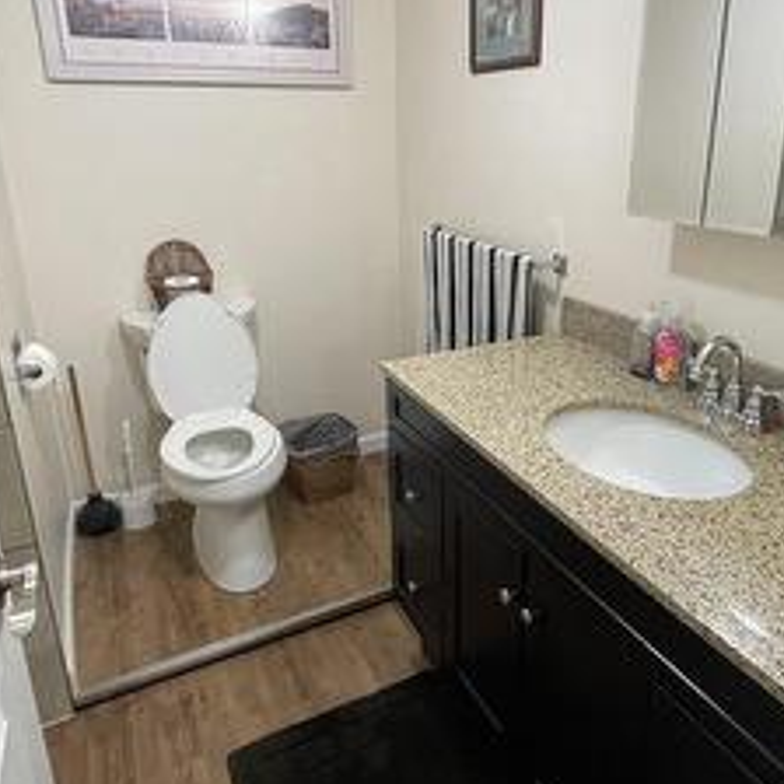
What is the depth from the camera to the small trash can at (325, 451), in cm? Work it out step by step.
Opposite edges: (320, 413), (320, 501)
Actual size across the view ≈ 33.7 cm
Size in pixels = 501 − 413 = 88 px
Focal length ≈ 670 px
Depth = focal length × actual size ÷ size in pixels = 670 × 33.7 ÷ 88 = 256.6 cm
